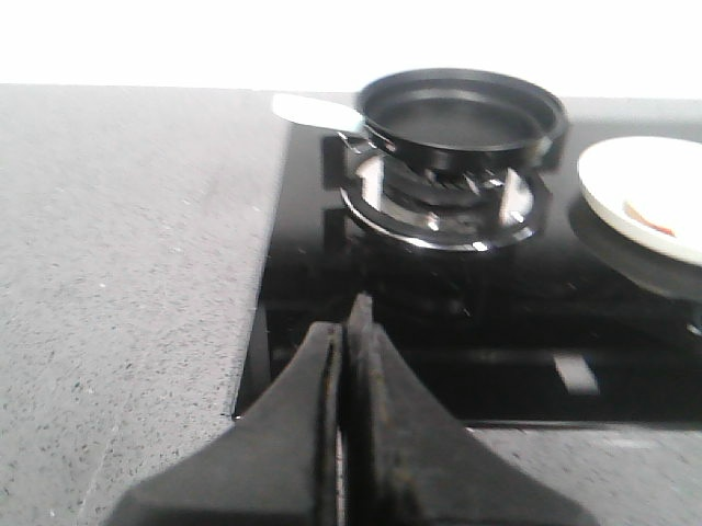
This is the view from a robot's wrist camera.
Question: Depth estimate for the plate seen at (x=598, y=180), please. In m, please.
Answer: 0.472 meters

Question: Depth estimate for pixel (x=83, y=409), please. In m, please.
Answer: 0.293 meters

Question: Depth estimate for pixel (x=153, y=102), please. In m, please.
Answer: 0.649 meters

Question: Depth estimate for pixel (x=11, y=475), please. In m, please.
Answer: 0.261 meters

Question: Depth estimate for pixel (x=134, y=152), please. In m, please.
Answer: 0.543 meters

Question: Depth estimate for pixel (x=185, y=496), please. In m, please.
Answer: 0.056 meters

